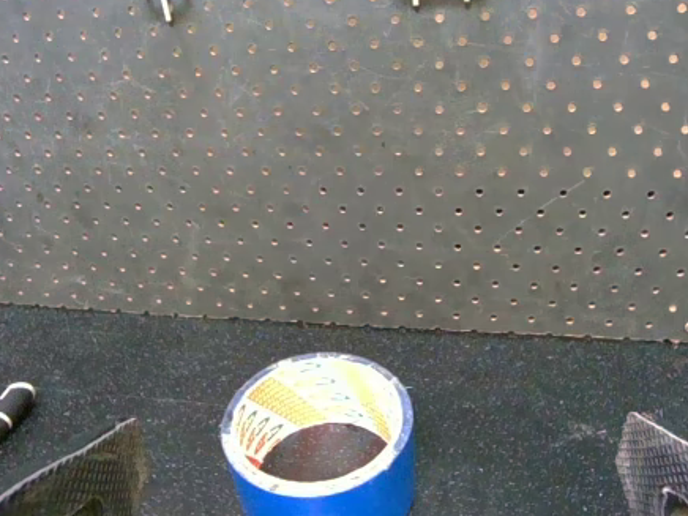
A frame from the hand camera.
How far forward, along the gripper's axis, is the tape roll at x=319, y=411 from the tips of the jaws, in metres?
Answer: about 0.149 metres
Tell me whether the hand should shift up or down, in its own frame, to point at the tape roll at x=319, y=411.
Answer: down
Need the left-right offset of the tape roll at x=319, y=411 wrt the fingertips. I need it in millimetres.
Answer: 39 millimetres left
